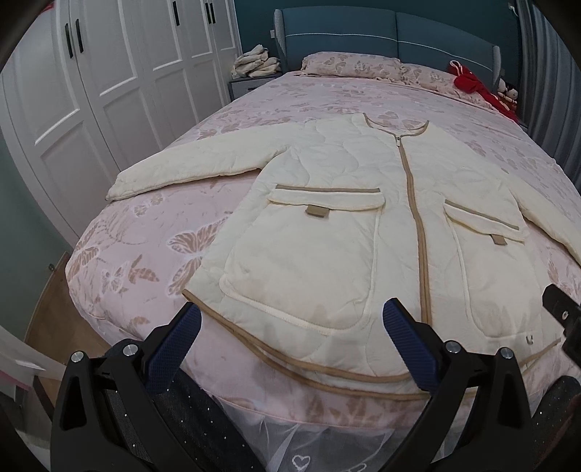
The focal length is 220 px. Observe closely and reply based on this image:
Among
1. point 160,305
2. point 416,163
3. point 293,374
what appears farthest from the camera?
point 416,163

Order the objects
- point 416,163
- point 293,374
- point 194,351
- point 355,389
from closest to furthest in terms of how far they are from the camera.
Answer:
point 355,389, point 293,374, point 194,351, point 416,163

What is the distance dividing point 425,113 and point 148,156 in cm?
141.3

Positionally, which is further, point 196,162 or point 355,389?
point 196,162

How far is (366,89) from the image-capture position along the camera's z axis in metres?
0.870

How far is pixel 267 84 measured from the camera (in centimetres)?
105.5

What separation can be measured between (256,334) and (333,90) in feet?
3.443

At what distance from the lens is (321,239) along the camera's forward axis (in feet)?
0.819

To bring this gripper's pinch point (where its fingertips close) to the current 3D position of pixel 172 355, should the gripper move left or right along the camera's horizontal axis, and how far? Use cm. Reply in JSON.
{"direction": "left", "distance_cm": 4.9}

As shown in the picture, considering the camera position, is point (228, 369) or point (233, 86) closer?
point (228, 369)

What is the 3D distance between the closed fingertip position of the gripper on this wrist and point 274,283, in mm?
89

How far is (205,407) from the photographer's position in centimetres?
16.3

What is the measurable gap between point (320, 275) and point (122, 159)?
121.9cm

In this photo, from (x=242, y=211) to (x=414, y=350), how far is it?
0.266 meters

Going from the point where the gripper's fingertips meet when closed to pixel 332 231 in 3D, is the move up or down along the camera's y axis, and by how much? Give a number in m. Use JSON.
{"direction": "up", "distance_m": 0.041}

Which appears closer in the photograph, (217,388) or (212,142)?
(217,388)

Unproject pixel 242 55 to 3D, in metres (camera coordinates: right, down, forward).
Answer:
(-0.405, -1.529, 1.411)

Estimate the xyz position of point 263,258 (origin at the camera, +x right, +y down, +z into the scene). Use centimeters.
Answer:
(-2.9, 2.4, 23.7)

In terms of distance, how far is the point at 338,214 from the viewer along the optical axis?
278 millimetres

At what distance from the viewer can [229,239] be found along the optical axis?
269 mm

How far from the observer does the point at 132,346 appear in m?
0.062

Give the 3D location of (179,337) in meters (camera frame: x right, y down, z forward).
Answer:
(-0.049, 0.045, 0.084)

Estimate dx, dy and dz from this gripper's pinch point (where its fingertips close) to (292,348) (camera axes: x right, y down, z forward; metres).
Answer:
(0.002, 0.063, 0.048)

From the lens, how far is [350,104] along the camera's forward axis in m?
0.692

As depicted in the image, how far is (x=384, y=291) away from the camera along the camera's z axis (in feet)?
0.664

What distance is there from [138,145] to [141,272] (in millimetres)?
1105

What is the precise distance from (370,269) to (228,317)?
15.0cm
